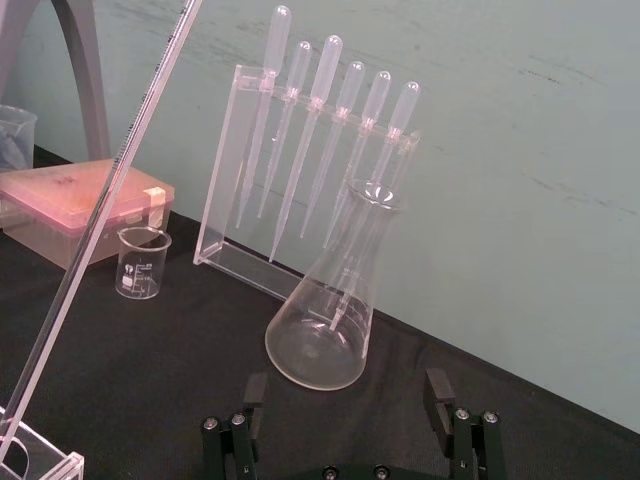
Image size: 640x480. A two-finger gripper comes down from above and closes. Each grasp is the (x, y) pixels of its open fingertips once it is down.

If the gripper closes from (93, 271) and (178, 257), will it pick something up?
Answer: Yes

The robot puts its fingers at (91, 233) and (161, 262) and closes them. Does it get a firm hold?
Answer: No

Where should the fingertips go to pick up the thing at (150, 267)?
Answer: [[101, 261], [179, 269]]

